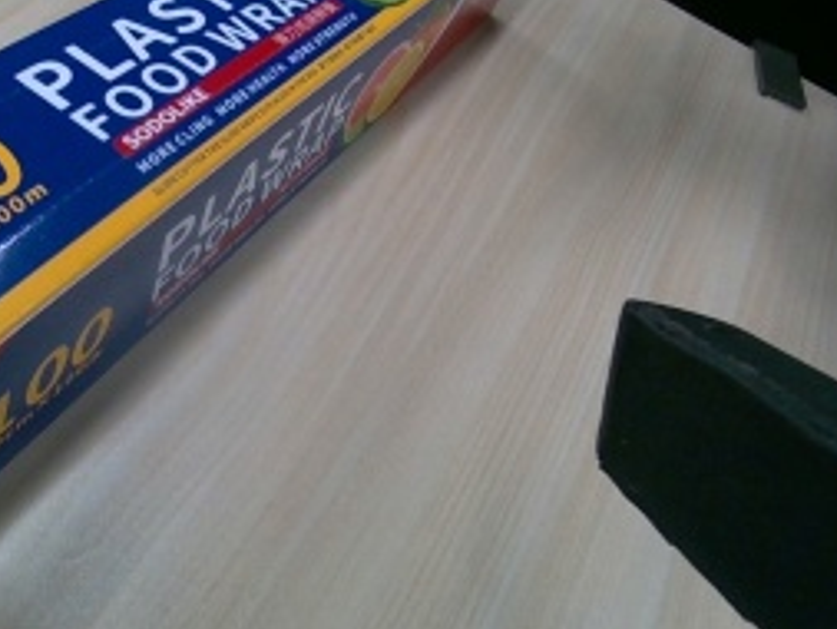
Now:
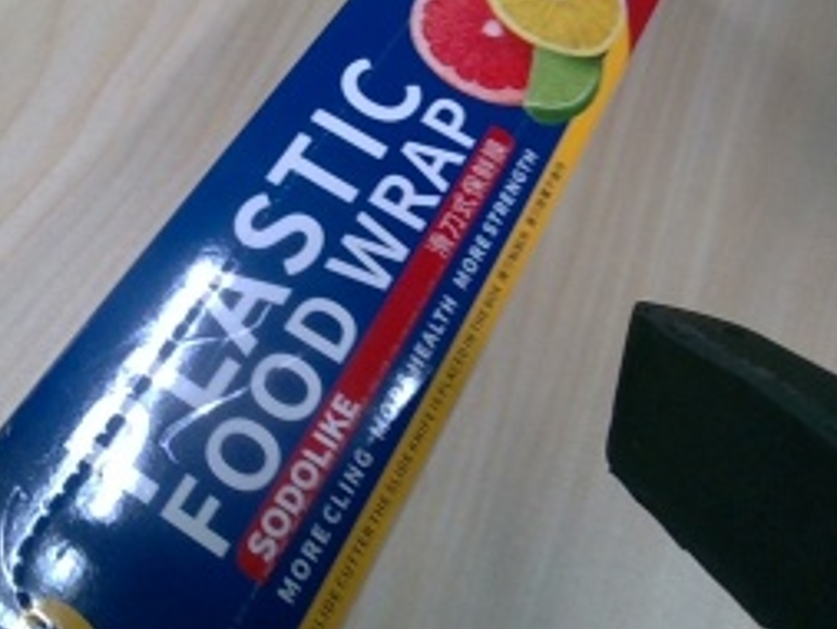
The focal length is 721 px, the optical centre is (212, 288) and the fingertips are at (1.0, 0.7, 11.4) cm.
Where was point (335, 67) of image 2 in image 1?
out of view
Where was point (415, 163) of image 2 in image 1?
[274, 2]
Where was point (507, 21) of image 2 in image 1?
out of view
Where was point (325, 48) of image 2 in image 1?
out of view
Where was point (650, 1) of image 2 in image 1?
out of view
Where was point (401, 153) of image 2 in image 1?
out of view
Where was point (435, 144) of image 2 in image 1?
out of view
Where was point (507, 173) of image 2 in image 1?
[335, 19]
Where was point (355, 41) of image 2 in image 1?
out of view
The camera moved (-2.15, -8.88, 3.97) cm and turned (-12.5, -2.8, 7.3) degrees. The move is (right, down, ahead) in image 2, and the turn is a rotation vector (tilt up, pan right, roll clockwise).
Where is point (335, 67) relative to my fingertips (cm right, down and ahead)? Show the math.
In image 1: out of view, so can't triangulate
Estimated depth: about 12.5 cm
Right of the camera = (x - centre x) * depth / focal length = (335 - 212) * 12.5 / 721 = 2.1 cm
Down from the camera = (y - centre y) * depth / focal length = (67 - 288) * 12.5 / 721 = -3.8 cm
Offset = (right, down, depth) - fingertips = (2.1, -3.8, 12.5) - (1.0, 0.7, 11.4) = (1.1, -4.5, 1.1) cm
Is that point where the fingertips would close? no
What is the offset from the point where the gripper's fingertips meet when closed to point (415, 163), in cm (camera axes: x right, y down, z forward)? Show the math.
In image 1: (274, 2)
Lens distortion: small
With the camera's turn undone = (274, 2) rotated by (12.5, 2.8, -7.3) degrees = (267, -211)
Disparity in y = -211 - 163 = -374 px
Pixels from centre = -211 - 288 = -499 px
Depth = (focal length * move down - pixels from centre * move ahead) / disparity = (721 * (-8.88) - (-499) * 3.97) / (-374) = (-6402.48 - (-1981.03)) / (-374) = -4421.45 / (-374) = 11.8 cm
Right of the camera = (x - centre x) * depth / focal length = (415 - 212) * 11.8 / 721 = 3.3 cm
Down from the camera = (y - centre y) * depth / focal length = (163 - 288) * 11.8 / 721 = -2.0 cm
Offset = (right, down, depth) - fingertips = (3.3, -2.0, 11.8) - (1.0, 0.7, 11.4) = (2.3, -2.7, 0.4) cm
Is that point where the fingertips would close? no
